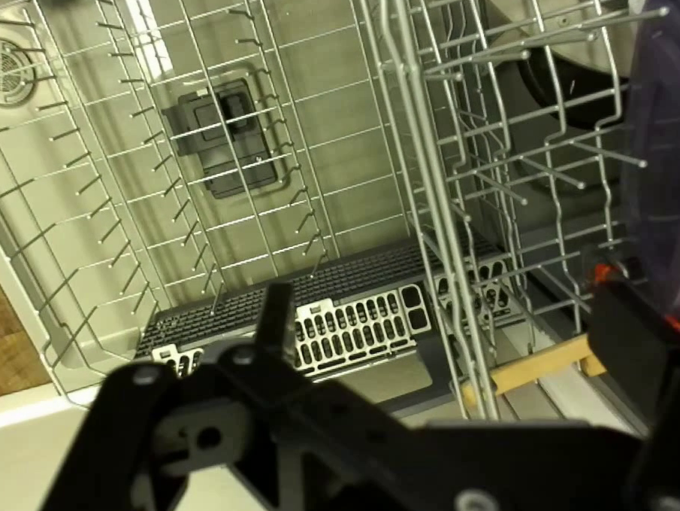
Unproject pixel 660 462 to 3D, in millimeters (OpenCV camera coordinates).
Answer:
(45, 29, 77)

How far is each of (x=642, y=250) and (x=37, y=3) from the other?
673 millimetres

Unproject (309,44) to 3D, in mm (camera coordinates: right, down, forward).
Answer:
(-38, -263, 688)

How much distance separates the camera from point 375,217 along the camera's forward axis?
0.772 m

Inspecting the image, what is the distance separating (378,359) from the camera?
627mm

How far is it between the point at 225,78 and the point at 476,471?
694 millimetres

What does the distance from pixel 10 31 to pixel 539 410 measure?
29.13 inches

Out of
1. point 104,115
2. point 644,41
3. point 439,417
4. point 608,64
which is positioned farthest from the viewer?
point 104,115

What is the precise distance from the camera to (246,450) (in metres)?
0.117

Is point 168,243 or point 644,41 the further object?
point 168,243

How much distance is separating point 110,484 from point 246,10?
0.678m

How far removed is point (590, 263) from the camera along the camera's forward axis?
45.4 centimetres

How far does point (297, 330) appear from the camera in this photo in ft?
2.039

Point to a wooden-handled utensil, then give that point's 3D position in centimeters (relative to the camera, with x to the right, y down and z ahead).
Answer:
(536, 366), at (16.7, 9.5, 46.8)

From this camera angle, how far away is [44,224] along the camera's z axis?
0.759m

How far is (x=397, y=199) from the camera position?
2.509 ft

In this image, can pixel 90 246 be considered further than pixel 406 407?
Yes

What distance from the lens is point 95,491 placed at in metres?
0.080
